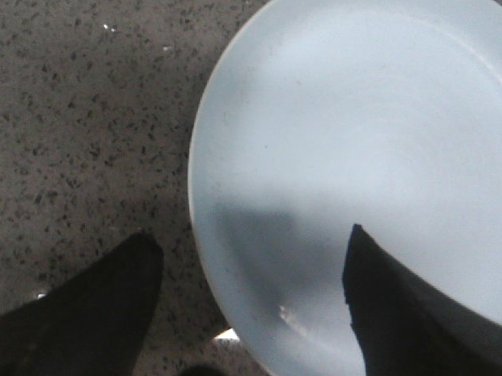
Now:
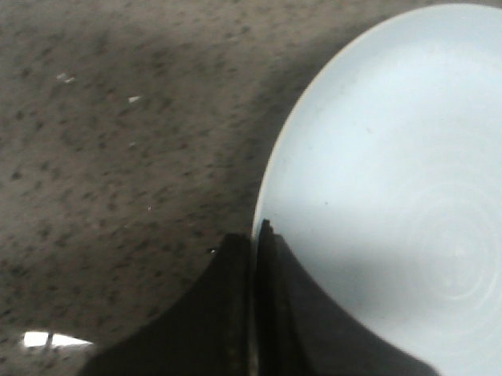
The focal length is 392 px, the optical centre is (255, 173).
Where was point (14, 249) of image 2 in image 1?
[70, 164]
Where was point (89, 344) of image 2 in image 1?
hidden
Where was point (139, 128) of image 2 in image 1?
[176, 72]
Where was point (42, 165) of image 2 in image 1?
[95, 97]
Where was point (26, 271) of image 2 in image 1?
[79, 182]
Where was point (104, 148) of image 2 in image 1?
[146, 86]
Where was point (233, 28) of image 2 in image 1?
out of view
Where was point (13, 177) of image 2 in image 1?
[71, 105]
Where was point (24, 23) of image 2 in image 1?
out of view
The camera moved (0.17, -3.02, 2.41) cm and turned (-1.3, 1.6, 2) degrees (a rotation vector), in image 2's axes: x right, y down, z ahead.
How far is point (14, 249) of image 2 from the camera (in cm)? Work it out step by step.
Match in image 1: (70, 164)
Lens distortion: small
Corrected for the turn = (70, 164) rotated by (1.3, -1.6, -2) degrees = (56, 162)
Parallax in y = 162 − 249 = -87 px
Pixels from centre = 162 − 173 = -11 px
Depth = (focal length × move down − pixels from centre × move ahead) ÷ parallax = (392 × (-3.02) − (-11) × 2.41) ÷ (-87) = (-1183.84 − (-26.51)) ÷ (-87) = -1157.33 ÷ (-87) = 13.3 cm
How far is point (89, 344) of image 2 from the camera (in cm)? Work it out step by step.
Match in image 1: hidden, so can't triangulate
Depth ≈ 13.4 cm
